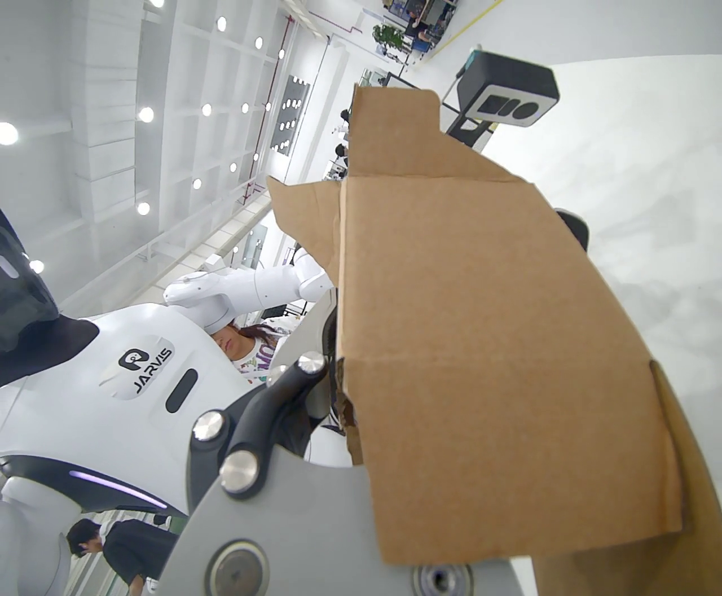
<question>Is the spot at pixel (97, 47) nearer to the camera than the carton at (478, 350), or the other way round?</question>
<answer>That would be the carton at (478, 350).</answer>
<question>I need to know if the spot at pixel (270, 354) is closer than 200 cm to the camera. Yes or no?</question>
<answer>yes</answer>
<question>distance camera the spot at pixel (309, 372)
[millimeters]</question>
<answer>The camera is 79 mm from the spot at pixel (309, 372).</answer>
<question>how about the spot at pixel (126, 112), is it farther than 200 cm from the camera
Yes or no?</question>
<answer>yes</answer>
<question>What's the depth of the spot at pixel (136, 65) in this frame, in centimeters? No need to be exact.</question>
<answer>Looks like 352 cm.</answer>
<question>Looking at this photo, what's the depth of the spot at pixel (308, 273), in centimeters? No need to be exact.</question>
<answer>Approximately 56 cm.</answer>
